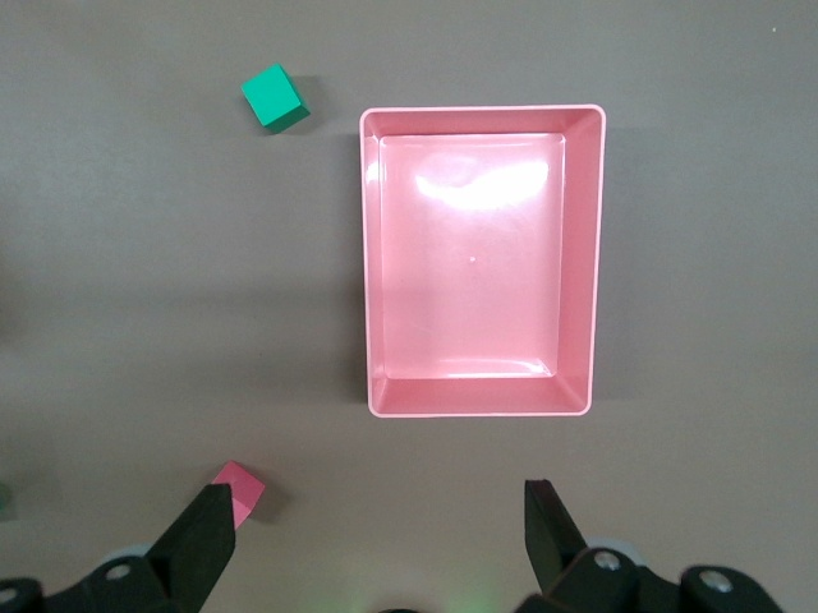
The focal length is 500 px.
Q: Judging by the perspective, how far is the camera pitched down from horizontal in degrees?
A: 79
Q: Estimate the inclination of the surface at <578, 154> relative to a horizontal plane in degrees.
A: 83
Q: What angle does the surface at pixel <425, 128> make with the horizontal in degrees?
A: 81
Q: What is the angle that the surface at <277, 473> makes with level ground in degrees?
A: 0
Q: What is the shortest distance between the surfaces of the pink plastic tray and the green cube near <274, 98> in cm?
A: 7.2
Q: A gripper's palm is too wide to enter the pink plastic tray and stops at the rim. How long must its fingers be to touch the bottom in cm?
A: 8.9
